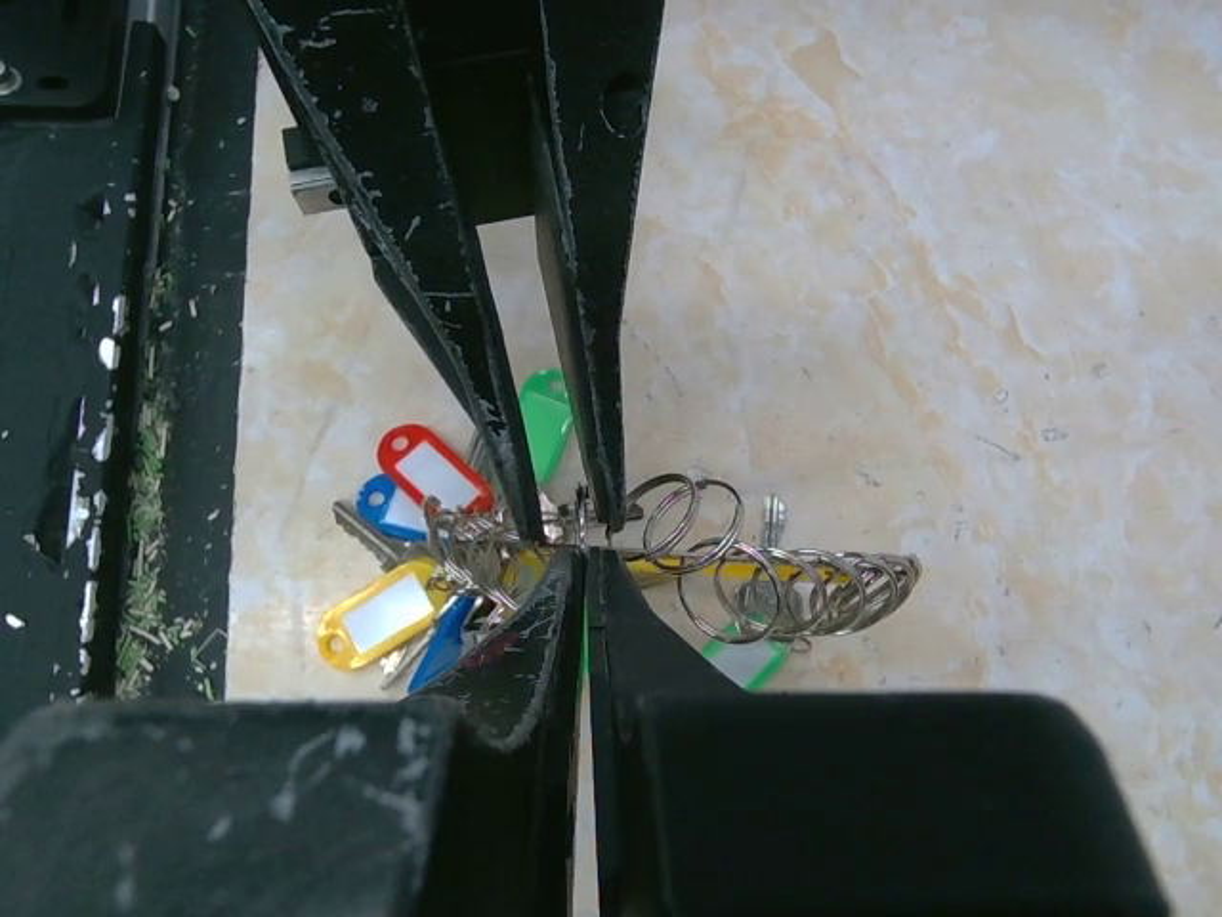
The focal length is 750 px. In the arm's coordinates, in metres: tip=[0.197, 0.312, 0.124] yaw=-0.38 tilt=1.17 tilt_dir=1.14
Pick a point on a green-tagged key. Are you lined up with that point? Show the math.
Green-tagged key: at (545, 396)
Going straight down, the gripper lands at: (556, 619)
Gap right in the picture ≈ -0.007 m
Gap up in the picture ≈ 0.079 m
Picture right, in the arm's axes = (cos(yaw), sin(yaw)) = (cos(-0.38), sin(-0.38)) = (0.929, -0.371)
Picture up, in the arm's axes = (-sin(yaw), cos(yaw)) = (0.371, 0.929)
Move = gap right · picture right + gap up · picture up = -0.007 · (0.929, -0.371) + 0.079 · (0.371, 0.929) = (0.023, 0.076) m
Goal = tip + move = (0.197, 0.312) + (0.023, 0.076) = (0.220, 0.388) m
Length of the move = √(0.023² + 0.076²) = 0.079 m
Lined up (within 0.02 m)? 0.079 ≥ 0.02, so no
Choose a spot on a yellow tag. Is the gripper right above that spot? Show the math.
Yellow tag: at (396, 606)
Going straight down, the gripper lands at: (556, 619)
Gap right in the picture ≈ -0.054 m
Gap up in the picture ≈ 0.003 m
Picture right, in the arm's axes = (cos(yaw), sin(yaw)) = (cos(-0.38), sin(-0.38)) = (0.929, -0.371)
Picture up, in the arm's axes = (-sin(yaw), cos(yaw)) = (0.371, 0.929)
Move = gap right · picture right + gap up · picture up = -0.054 · (0.929, -0.371) + 0.003 · (0.371, 0.929) = (-0.049, 0.023) m
Goal = tip + move = (0.197, 0.312) + (-0.049, 0.023) = (0.148, 0.335) m
Length of the move = √((-0.049)² + 0.023²) = 0.054 m
Lined up (within 0.02 m)? 0.054 ≥ 0.02, so no
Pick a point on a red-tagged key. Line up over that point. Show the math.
Red-tagged key: at (417, 459)
Going straight down, the gripper lands at: (556, 619)
Gap right in the picture ≈ -0.051 m
Gap up in the picture ≈ 0.055 m
Picture right, in the arm's axes = (cos(yaw), sin(yaw)) = (cos(-0.38), sin(-0.38)) = (0.929, -0.371)
Picture up, in the arm's axes = (-sin(yaw), cos(yaw)) = (0.371, 0.929)
Move = gap right · picture right + gap up · picture up = -0.051 · (0.929, -0.371) + 0.055 · (0.371, 0.929) = (-0.027, 0.070) m
Goal = tip + move = (0.197, 0.312) + (-0.027, 0.070) = (0.170, 0.382) m
Length of the move = √((-0.027)² + 0.070²) = 0.075 m
Lined up already (within 0.02 m)? 0.075 ≥ 0.02, so no
